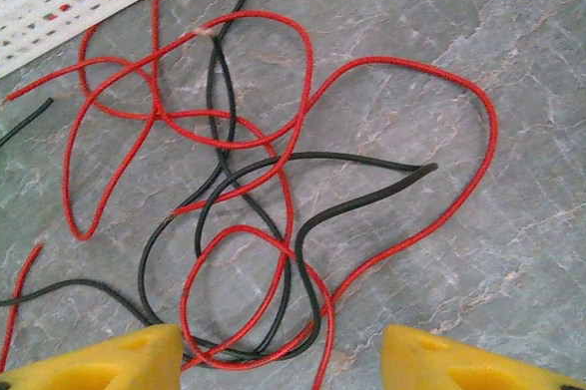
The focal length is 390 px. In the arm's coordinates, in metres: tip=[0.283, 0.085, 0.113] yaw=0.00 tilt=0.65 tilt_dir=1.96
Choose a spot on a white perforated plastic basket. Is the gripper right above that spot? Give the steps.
White perforated plastic basket: pixel (21, 8)
Where the gripper would land: (338, 298)
Error right in the image: about -0.143 m
Error up in the image: about 0.140 m
Image right, in the arm's axes = (cos(yaw), sin(yaw)) = (cos(0.00), sin(0.00)) = (1.000, 0.000)
Image up, in the arm's axes = (-sin(yaw), cos(yaw)) = (0.000, 1.000)
Move = error right * image right + error up * image up = -0.143 * (1.000, 0.000) + 0.140 * (0.000, 1.000) = (-0.143, 0.140) m
Goal = tip + move = (0.283, 0.085) + (-0.143, 0.140) = (0.140, 0.225) m
Length of the move = sqrt((-0.143)^2 + 0.140^2) = 0.200 m
Lined up (within 0.02 m)? 0.200 >= 0.02, so no
